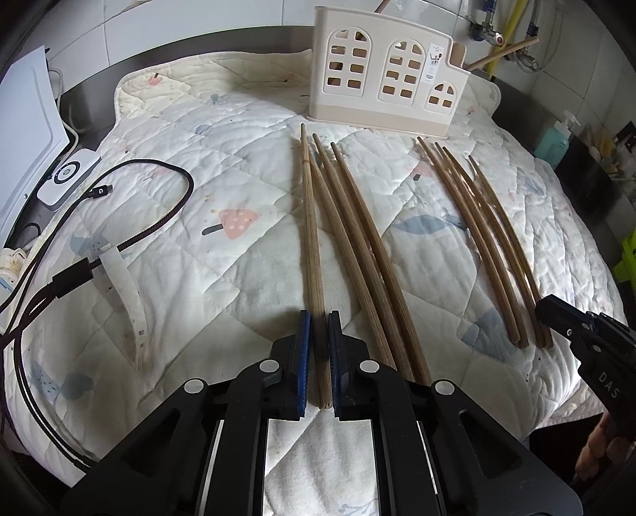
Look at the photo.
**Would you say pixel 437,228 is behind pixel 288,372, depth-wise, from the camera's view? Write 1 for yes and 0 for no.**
1

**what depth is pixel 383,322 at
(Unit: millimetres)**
Pixel 383,322 is at a depth of 127 mm.

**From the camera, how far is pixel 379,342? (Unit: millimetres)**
Pixel 379,342 lies at roughly 119 mm from the camera.

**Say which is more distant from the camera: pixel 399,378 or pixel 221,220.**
Of pixel 399,378 and pixel 221,220, the one farther from the camera is pixel 221,220.

